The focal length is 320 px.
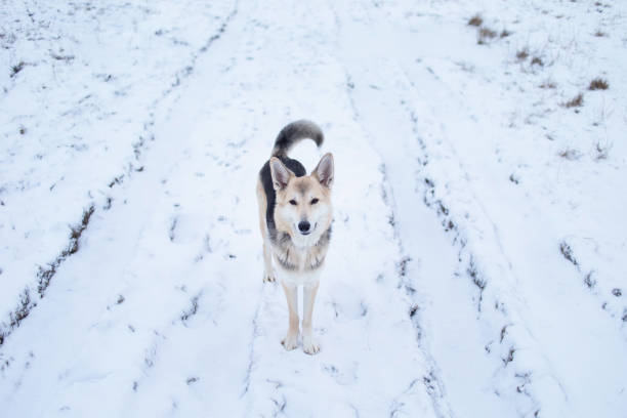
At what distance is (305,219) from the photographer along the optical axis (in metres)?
2.74

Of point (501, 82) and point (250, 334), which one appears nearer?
point (250, 334)

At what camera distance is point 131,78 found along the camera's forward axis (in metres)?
8.13

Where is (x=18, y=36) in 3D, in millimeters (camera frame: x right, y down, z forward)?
(-8361, -4900, 9055)

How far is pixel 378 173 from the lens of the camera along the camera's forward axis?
5559mm

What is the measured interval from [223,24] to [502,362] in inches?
519

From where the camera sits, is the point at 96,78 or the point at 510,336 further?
the point at 96,78

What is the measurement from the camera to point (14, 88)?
716 cm

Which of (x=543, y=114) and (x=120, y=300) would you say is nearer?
(x=120, y=300)

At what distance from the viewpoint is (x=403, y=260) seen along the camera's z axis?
13.5ft

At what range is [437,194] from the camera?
4.97 meters

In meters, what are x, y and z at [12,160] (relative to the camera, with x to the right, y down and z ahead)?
(-5.02, -0.81, 5.32)

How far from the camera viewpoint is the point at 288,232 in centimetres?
300

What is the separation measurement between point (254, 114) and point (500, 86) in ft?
19.4

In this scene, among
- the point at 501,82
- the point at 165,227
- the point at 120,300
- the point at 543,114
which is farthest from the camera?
the point at 501,82

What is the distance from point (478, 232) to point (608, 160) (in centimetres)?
285

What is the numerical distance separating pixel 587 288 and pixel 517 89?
565 cm

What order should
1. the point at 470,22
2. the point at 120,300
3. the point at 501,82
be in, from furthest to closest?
the point at 470,22, the point at 501,82, the point at 120,300

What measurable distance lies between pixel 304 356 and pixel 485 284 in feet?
7.14

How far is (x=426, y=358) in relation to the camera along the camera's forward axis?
10.3ft

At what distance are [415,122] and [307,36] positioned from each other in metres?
6.43

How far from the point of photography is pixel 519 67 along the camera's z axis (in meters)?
8.30

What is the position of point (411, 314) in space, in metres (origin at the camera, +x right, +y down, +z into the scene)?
(1.08, 1.16, 3.52)
